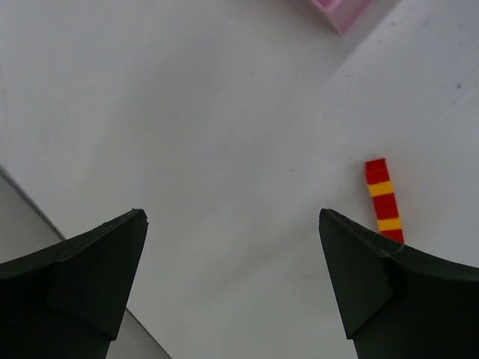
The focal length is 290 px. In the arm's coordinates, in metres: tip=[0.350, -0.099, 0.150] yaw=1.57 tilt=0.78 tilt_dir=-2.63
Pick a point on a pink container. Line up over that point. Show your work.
Pink container: at (341, 13)
Going straight down, the gripper lands at: (299, 170)
Gap right in the picture ≈ 0.037 m
Gap up in the picture ≈ 0.110 m
Picture right, in the arm's axes = (cos(yaw), sin(yaw)) = (cos(1.57), sin(1.57)) = (0.001, 1.000)
Picture up, in the arm's axes = (-sin(yaw), cos(yaw)) = (-1.000, 0.001)
Move = gap right × picture right + gap up × picture up = 0.037 × (0.001, 1.000) + 0.110 × (-1.000, 0.001) = (-0.110, 0.037) m
Goal = tip + move = (0.350, -0.099) + (-0.110, 0.037) = (0.240, -0.062) m
Length of the move = √((-0.110)² + 0.037²) = 0.116 m
Lined up to begin with (within 0.02 m)? 0.116 ≥ 0.02, so no
